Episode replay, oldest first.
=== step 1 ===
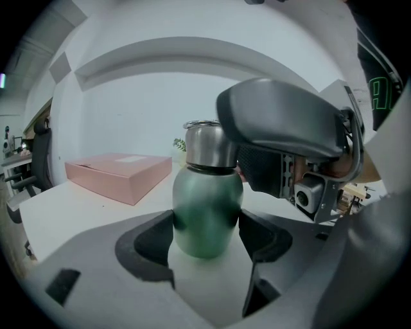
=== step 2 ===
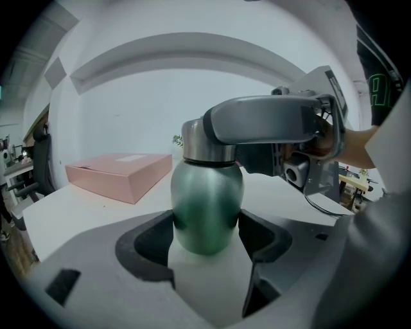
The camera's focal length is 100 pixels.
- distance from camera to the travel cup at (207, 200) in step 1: 64 mm
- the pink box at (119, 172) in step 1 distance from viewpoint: 148 mm
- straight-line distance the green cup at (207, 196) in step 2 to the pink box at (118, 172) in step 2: 186 mm
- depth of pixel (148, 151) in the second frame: 535 mm
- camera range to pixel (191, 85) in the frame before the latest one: 482 mm
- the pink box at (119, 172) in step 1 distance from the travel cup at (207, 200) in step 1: 185 mm
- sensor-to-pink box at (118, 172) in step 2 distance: 146 mm
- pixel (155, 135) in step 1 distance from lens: 523 mm
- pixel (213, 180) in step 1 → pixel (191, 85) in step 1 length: 645 mm
